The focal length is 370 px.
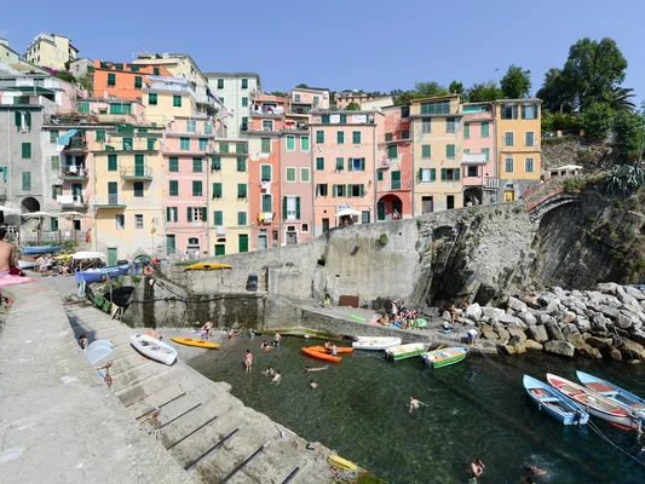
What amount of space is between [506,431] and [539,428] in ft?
5.10

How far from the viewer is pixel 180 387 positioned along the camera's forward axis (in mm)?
12128

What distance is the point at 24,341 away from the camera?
15.2 feet

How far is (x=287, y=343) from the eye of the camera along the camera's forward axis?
2476 centimetres

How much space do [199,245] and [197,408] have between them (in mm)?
23678

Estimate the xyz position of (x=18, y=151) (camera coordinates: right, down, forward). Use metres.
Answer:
(-25.83, -7.68, 32.28)

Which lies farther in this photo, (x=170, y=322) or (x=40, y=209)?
(x=40, y=209)

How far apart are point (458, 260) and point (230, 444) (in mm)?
23804

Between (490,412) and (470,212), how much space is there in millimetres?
16894

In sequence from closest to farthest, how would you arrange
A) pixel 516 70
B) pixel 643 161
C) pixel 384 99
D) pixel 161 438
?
1. pixel 161 438
2. pixel 643 161
3. pixel 516 70
4. pixel 384 99

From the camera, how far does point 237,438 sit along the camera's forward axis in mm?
10510

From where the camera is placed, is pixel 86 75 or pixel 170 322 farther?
pixel 86 75

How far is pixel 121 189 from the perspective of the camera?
32.4 metres

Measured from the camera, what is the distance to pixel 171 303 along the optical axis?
25.7m

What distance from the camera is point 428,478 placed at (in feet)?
41.4

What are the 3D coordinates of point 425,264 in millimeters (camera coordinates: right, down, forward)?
(8484, 1840, 30239)

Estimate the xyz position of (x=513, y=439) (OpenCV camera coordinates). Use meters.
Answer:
(7.75, 8.01, 14.77)

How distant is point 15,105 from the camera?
3215 cm

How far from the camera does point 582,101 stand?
45.1 meters

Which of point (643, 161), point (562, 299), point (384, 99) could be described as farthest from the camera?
point (384, 99)

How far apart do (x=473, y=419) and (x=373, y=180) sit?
23.6 m

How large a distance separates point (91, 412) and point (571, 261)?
37812 mm

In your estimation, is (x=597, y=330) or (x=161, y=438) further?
(x=597, y=330)
